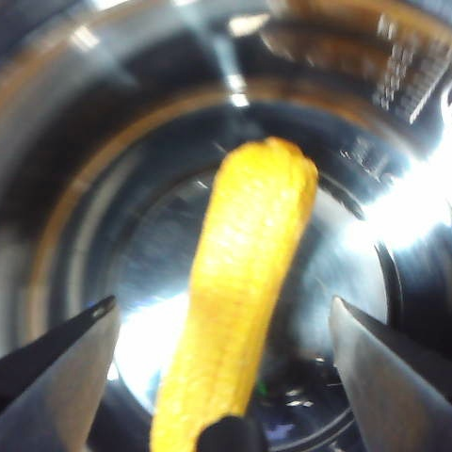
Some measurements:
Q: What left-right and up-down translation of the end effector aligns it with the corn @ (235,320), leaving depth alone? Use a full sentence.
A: To center the corn @ (235,320) on the tool axis, the gripper moves 0.4 cm right and 1.2 cm down.
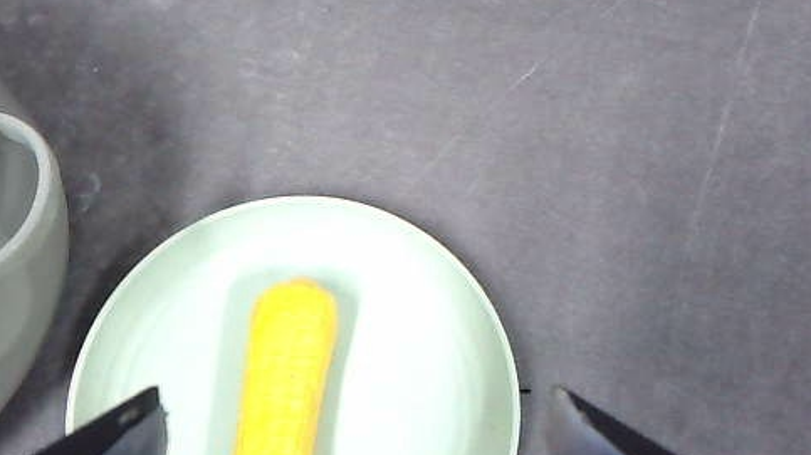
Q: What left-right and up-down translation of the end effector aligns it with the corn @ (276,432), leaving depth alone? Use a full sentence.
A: To center the corn @ (276,432) on the tool axis, the gripper moves 3.4 cm left and 11.0 cm down.
